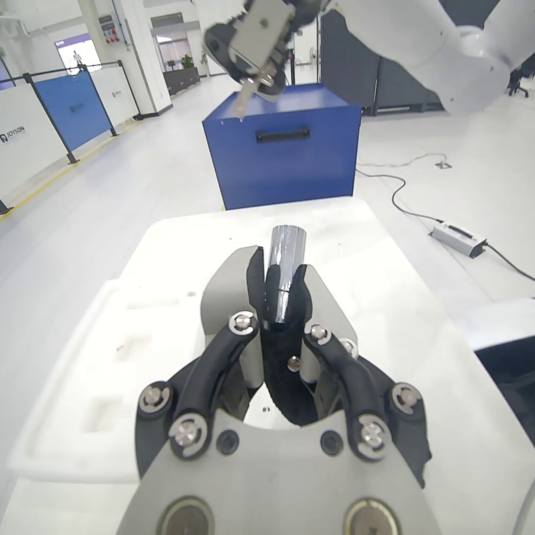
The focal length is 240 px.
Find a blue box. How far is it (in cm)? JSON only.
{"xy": [282, 147], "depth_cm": 64.6}
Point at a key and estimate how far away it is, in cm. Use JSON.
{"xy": [241, 101], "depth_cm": 14.5}
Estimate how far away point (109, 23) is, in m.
3.995
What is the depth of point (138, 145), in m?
3.622
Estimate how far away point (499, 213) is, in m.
1.599
